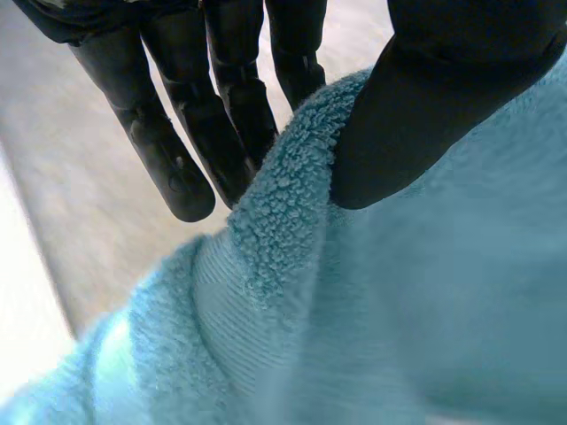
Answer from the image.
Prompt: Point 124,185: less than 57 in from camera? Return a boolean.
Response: true

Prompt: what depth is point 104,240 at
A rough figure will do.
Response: around 73 cm

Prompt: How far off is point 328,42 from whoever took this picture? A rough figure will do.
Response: around 83 cm

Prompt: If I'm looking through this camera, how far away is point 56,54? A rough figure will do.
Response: around 92 cm

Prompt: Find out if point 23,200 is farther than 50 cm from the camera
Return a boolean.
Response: true

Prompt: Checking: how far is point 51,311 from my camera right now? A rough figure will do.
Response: around 67 cm

